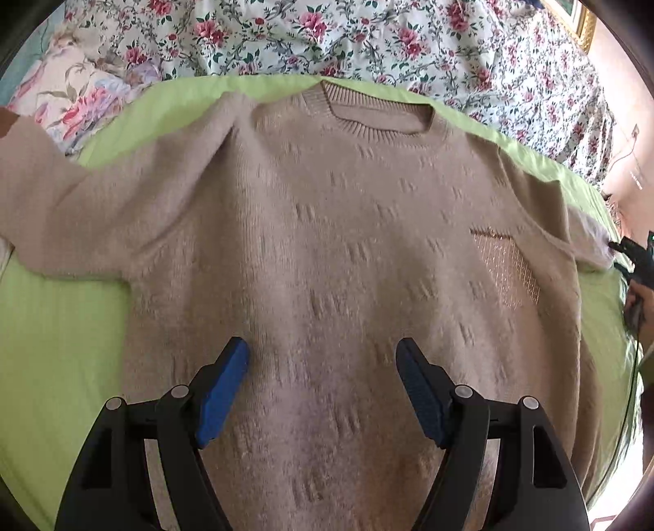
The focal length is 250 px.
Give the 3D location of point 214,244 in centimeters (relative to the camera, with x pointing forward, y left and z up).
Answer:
(15.5, 7.1, 2.0)

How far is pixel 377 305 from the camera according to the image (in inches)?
6.19

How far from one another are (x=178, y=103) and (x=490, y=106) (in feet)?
1.670

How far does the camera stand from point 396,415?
126 millimetres

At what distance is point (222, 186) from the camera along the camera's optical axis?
171mm

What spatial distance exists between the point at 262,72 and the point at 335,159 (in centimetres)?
22.4

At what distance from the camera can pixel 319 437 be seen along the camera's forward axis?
0.117 meters

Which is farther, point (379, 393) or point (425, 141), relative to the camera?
point (425, 141)

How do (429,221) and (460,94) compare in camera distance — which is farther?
(460,94)

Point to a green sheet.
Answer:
(49, 326)

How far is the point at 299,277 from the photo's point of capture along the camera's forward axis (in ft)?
0.502

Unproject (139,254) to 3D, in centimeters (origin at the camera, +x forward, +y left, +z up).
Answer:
(13.9, 12.5, 1.3)

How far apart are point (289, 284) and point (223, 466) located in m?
0.113

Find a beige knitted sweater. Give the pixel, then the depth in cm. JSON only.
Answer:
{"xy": [327, 244], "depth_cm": 16.6}

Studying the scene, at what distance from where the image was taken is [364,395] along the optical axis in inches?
5.18

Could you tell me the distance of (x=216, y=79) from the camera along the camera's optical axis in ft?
0.807

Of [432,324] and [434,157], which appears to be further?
[434,157]

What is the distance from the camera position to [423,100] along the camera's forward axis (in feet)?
1.008

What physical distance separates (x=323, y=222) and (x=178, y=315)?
11.4 centimetres

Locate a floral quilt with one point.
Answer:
[368,36]
